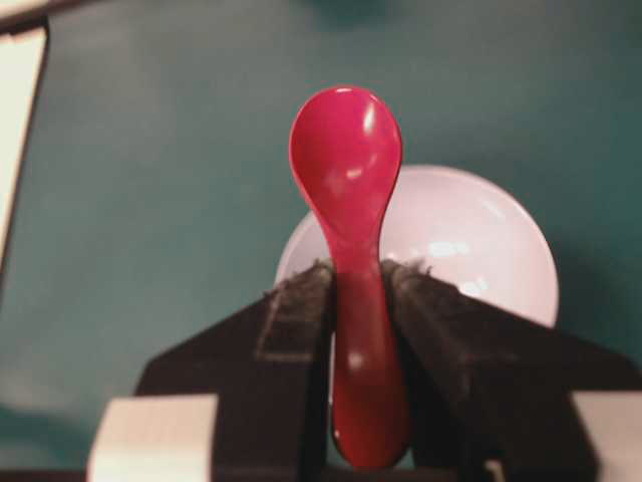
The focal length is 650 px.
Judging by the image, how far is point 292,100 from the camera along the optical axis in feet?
1.706

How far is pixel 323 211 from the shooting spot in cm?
16.4

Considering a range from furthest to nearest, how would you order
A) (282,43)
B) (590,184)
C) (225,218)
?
(282,43) > (225,218) > (590,184)

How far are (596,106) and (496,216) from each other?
0.464 ft

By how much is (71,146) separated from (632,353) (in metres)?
0.459

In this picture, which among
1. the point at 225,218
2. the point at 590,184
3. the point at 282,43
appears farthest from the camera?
the point at 282,43

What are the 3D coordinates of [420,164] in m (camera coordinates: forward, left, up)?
(0.459, -0.073, 0.061)

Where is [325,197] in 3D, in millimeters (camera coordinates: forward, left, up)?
(165, -2, 13)

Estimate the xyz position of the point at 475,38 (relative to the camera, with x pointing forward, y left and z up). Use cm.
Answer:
(50.2, -12.2, 16.3)

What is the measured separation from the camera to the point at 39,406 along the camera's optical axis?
447mm

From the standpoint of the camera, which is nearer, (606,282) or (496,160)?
(606,282)

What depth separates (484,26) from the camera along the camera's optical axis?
506 mm

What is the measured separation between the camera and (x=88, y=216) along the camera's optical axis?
1.698 ft

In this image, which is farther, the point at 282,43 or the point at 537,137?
the point at 282,43

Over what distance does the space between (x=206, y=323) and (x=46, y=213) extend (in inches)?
7.38

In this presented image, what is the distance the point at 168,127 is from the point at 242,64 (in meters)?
0.083

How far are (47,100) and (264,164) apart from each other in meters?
0.242

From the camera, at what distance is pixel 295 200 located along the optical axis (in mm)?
472

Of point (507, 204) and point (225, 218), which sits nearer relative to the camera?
point (507, 204)

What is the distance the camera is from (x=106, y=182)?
1.739 ft

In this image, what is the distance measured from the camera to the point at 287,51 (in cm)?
54.9

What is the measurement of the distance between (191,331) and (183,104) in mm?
210

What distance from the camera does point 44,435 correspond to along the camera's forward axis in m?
0.436
